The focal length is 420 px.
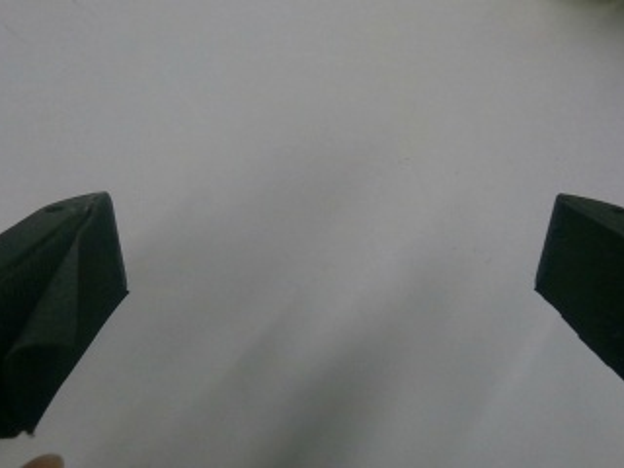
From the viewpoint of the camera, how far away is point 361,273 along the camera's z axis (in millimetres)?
150

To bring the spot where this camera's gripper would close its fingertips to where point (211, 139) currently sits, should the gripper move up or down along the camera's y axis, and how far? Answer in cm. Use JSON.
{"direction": "up", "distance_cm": 3.3}

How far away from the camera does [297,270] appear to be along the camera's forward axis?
148mm

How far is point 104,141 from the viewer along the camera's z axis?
0.165 metres

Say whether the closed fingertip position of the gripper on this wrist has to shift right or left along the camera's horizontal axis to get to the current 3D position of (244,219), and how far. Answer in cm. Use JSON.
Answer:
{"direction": "left", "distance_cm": 2.9}

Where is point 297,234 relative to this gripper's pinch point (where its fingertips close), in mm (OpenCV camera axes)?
(-10, 5, 46)

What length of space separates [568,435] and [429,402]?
1.75 inches

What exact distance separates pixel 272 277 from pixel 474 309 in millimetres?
71

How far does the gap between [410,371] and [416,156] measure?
8.5 cm

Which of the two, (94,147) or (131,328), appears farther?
(94,147)

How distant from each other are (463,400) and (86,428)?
0.114m

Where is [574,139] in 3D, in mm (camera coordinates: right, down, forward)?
(115, -41, 184)

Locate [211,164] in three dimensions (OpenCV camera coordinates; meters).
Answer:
(-0.039, -0.027, 0.164)

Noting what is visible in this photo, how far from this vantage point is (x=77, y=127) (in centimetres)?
16.7

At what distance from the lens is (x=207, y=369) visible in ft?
0.433

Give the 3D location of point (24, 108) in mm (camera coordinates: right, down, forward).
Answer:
(-115, -50, 168)

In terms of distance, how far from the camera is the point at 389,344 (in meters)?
0.140

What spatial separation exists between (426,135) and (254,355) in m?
0.113

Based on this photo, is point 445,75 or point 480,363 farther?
point 445,75

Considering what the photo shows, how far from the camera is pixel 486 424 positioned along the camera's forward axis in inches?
5.16

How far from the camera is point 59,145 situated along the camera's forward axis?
16.2cm

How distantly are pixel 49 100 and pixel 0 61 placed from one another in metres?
0.032

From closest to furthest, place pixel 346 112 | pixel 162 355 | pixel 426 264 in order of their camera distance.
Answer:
pixel 162 355 < pixel 426 264 < pixel 346 112

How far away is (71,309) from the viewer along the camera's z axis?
70 millimetres

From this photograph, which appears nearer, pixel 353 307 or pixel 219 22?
pixel 353 307

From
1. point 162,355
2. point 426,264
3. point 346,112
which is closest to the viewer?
point 162,355

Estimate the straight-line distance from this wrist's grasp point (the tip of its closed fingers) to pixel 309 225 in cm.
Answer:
4.9
